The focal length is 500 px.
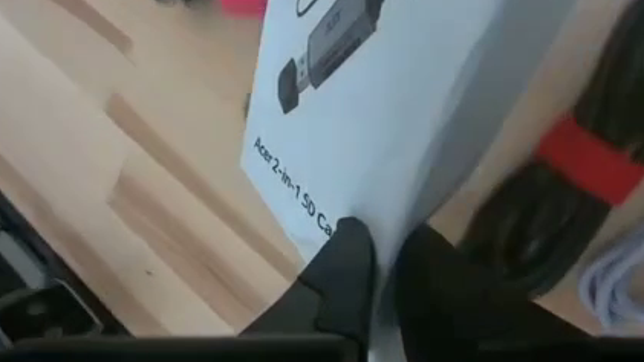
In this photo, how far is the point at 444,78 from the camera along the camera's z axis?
82 mm

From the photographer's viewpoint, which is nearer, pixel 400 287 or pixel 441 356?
pixel 441 356

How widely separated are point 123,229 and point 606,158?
0.779 feet

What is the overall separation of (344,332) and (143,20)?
233 mm

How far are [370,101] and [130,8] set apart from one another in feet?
0.655

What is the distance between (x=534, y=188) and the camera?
0.546 feet

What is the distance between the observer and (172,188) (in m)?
0.257

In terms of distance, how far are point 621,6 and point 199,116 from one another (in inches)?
7.15

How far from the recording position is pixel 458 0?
78 millimetres

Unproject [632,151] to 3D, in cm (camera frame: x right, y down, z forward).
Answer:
(9.4, -0.9, 14.6)

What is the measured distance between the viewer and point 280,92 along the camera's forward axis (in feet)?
0.436

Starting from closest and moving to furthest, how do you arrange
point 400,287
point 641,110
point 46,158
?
point 400,287
point 641,110
point 46,158

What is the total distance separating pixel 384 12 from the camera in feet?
0.309

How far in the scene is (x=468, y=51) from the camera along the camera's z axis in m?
0.077

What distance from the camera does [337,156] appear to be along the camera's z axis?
0.111 metres

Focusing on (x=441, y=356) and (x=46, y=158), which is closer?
(x=441, y=356)

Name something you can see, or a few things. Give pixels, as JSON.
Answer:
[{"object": "red tie", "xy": [585, 156]}]

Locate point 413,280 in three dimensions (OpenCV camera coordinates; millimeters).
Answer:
(15, 16, 82)
